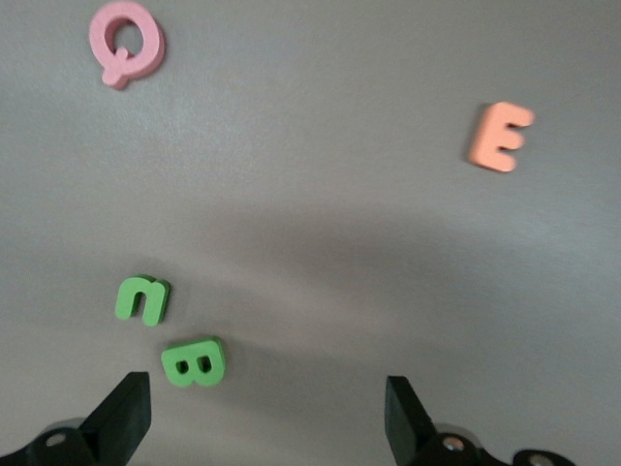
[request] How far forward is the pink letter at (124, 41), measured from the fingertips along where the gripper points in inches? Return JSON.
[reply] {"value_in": 1.8}
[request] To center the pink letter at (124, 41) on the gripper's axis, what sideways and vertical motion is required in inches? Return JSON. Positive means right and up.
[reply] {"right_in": -2.9, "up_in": 6.3}
